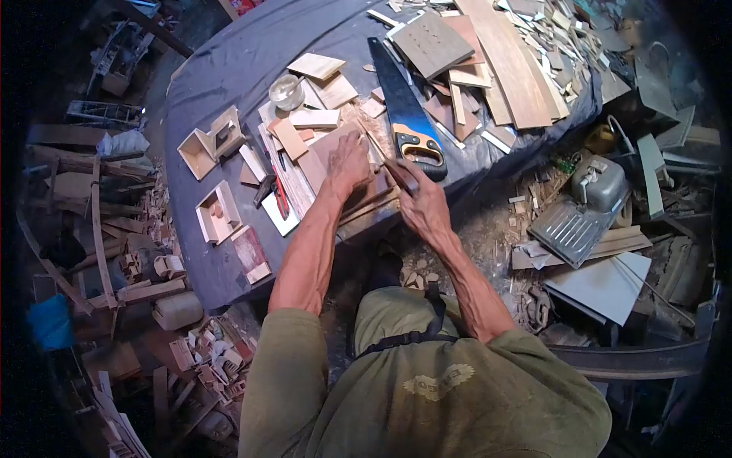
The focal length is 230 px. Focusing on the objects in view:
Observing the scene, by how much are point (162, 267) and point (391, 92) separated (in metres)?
2.050

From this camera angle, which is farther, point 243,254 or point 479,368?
point 243,254

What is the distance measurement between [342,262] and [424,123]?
101.0cm

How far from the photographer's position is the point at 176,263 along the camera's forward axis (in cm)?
151.1

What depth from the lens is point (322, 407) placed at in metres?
0.180

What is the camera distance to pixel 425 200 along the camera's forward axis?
340 mm

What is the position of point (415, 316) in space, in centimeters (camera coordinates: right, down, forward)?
(8.0, 17.3, 42.7)

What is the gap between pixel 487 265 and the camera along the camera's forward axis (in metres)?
1.256

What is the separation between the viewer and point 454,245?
346 millimetres

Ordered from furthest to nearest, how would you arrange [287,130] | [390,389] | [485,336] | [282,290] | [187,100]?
[187,100]
[287,130]
[485,336]
[282,290]
[390,389]

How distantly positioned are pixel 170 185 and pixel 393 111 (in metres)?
0.886

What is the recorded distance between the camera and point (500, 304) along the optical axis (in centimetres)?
31.7

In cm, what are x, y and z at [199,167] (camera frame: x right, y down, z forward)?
(-57.0, -19.6, 58.7)

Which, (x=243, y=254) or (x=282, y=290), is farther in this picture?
(x=243, y=254)

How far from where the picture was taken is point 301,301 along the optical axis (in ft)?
0.888

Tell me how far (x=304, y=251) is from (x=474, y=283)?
251 mm

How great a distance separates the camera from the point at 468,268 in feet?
1.085

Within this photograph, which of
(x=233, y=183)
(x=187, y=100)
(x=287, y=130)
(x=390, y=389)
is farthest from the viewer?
(x=187, y=100)

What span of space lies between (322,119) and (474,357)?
562mm

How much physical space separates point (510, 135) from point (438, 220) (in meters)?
0.391

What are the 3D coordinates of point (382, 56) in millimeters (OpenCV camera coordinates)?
(24, -506, 561)

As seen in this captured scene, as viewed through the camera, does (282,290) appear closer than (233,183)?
Yes

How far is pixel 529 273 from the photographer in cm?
119.7
